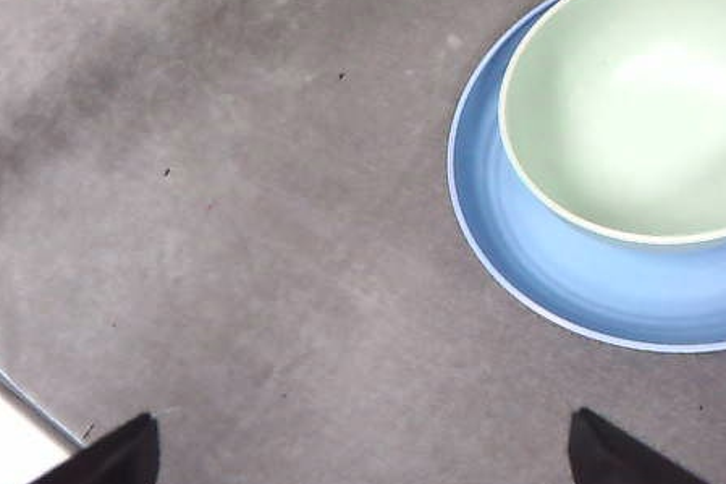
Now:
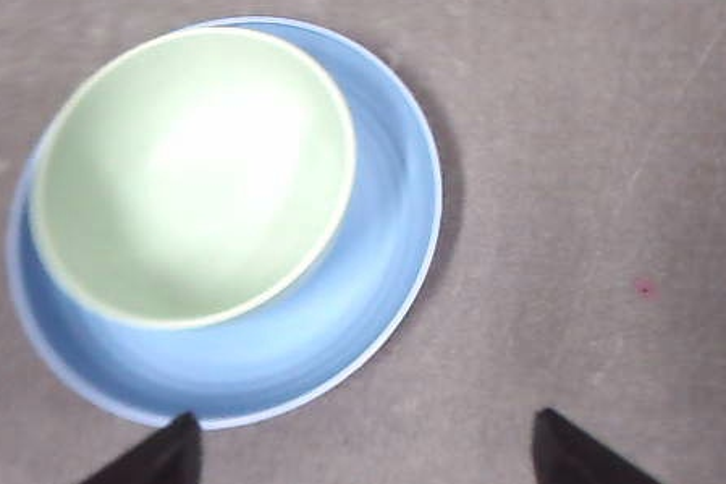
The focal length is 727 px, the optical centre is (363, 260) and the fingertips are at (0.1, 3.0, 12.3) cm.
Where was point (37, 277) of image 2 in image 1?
[462, 147]
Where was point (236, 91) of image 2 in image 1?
[717, 32]
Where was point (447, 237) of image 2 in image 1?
out of view
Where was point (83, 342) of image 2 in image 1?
[484, 216]
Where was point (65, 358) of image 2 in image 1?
[467, 224]
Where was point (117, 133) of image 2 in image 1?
[585, 41]
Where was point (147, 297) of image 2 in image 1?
[565, 196]
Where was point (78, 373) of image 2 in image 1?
[475, 241]
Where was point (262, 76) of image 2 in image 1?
out of view
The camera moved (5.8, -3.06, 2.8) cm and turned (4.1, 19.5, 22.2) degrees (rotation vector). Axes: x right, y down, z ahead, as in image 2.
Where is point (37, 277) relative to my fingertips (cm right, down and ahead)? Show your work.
In image 1: (462, 147)
Lens distortion: small
Without the rotation = (462, 147) rotated by (-4.1, -19.5, -22.2) degrees = (177, 216)
Disparity in x = 177 - 37 = 140 px
Pixels from centre = 177 - 363 = -186 px
Depth = (focal length · move right - pixels from centre · move ahead) / disparity = (727 · 5.8 - (-186) · 2.8) / 140 = (4216.6 - (-520.8)) / 140 = 4737.4 / 140 = 33.8 cm
Right of the camera = (x - centre x) · depth / focal length = (37 - 363) · 33.8 / 727 = -15.2 cm
Down from the camera = (y - centre y) · depth / focal length = (277 - 260) · 33.8 / 727 = 0.8 cm
From the fingertips = (right, down, depth) - fingertips = (-15.2, 0.8, 33.8) - (0.1, 3.0, 12.3) = (-15.3, -2.2, 21.5) cm
Between the fingers? no
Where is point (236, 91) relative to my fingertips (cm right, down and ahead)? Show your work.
In image 1: (717, 32)
Lens distortion: small
Without the rotation = (717, 32) rotated by (-4.1, -19.5, -22.2) degrees = (358, 42)
Disparity in x = 358 - 236 = 122 px
Pixels from centre = 358 - 363 = -5 px
Depth = (focal length · move right - pixels from centre · move ahead) / disparity = (727 · 5.8 - (-5) · 2.8) / 122 = (4216.6 - (-14)) / 122 = 4230.6 / 122 = 34.7 cm
Right of the camera = (x - centre x) · depth / focal length = (236 - 363) · 34.7 / 727 = -6.1 cm
Down from the camera = (y - centre y) · depth / focal length = (91 - 260) · 34.7 / 727 = -8.1 cm
From the fingertips = (right, down, depth) - fingertips = (-6.1, -8.1, 34.7) - (0.1, 3.0, 12.3) = (-6.2, -11.1, 22.4) cm
Between the fingers? no
